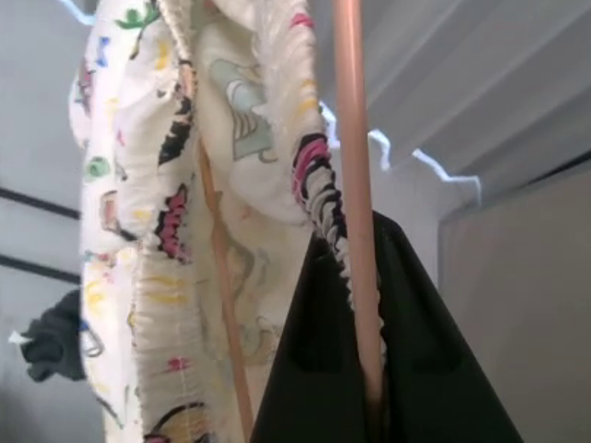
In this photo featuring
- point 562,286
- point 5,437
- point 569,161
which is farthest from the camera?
point 569,161

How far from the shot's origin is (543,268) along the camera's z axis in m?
1.133

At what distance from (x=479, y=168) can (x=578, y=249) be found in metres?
0.526

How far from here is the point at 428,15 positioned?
1025 millimetres

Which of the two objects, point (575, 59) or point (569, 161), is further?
point (569, 161)

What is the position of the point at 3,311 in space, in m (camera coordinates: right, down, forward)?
(-0.587, 0.181, 0.959)

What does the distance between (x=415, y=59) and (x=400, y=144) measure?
1.146 ft

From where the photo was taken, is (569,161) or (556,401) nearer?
(556,401)

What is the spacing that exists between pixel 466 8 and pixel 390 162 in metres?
0.569

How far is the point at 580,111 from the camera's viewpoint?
119.8cm

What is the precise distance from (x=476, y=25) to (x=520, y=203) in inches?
19.72

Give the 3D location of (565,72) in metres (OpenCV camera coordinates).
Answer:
(0.637, -0.353, 1.093)

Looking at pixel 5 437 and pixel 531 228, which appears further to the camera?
pixel 531 228

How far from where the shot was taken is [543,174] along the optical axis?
140.2 centimetres

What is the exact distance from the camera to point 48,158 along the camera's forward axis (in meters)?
1.098

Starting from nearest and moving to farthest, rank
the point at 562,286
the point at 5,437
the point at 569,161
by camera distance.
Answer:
1. the point at 5,437
2. the point at 562,286
3. the point at 569,161

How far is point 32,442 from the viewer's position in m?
0.900

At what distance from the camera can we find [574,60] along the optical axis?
3.475 ft

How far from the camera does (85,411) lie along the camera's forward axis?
0.950 m

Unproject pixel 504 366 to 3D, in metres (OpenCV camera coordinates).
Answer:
(0.518, 0.361, 1.137)

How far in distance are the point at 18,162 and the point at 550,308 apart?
126.5cm

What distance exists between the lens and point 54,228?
1.050m

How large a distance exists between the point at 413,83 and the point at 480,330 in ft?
2.206
